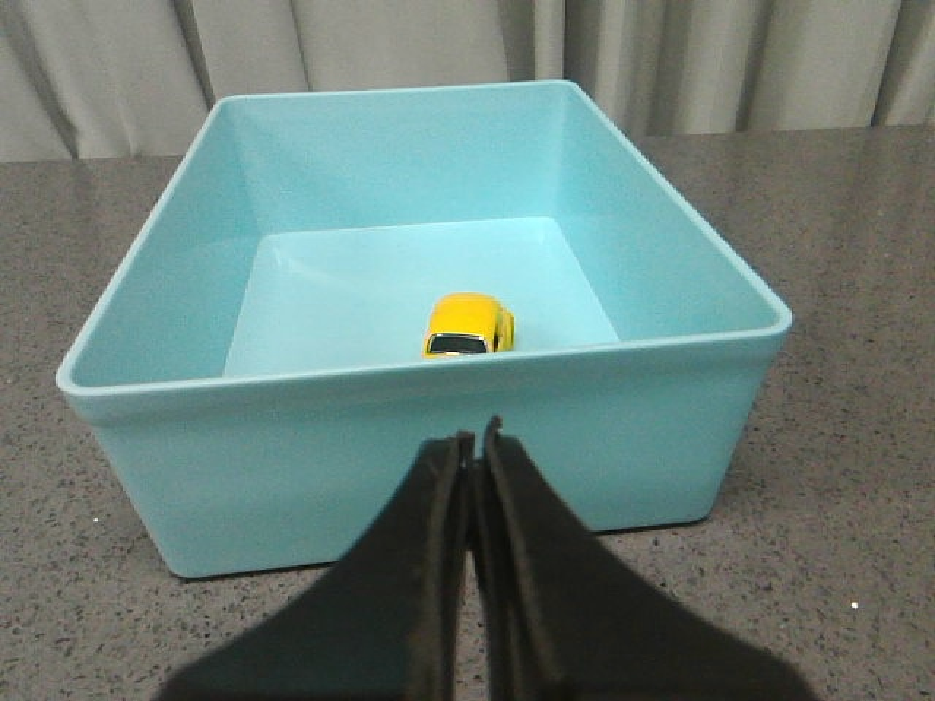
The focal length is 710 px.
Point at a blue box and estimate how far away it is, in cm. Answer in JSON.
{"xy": [439, 416], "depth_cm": 23.7}
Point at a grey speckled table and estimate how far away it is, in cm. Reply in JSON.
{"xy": [848, 481], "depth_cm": 31.6}
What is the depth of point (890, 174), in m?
0.601
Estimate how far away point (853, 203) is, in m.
0.557
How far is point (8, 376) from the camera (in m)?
0.394
